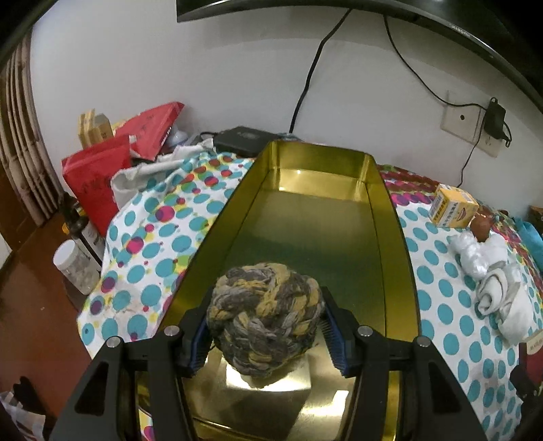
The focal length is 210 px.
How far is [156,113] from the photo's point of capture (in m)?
0.402

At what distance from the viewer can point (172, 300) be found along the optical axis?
11.5 cm

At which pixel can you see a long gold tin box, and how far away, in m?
[319, 223], 0.235 m

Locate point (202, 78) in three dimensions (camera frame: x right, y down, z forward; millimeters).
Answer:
(-154, -363, 370)

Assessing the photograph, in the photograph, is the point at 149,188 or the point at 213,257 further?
the point at 149,188

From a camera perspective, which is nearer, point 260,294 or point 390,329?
point 260,294

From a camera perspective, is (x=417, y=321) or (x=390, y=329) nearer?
(x=417, y=321)

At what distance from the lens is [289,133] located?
412 millimetres

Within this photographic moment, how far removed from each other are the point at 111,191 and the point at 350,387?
16.45 inches

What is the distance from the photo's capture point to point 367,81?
0.274 m

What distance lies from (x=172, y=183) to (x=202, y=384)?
0.909ft

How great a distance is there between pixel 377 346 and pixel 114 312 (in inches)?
8.46

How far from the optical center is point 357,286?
17.5cm

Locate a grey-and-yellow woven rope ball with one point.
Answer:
(266, 315)

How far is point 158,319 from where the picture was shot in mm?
153

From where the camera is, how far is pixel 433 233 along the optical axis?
22.3 cm

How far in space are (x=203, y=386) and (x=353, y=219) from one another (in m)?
0.232

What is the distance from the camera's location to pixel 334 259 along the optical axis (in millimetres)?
199

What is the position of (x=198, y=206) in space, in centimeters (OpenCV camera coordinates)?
(-9.3, -3.6, 26.4)
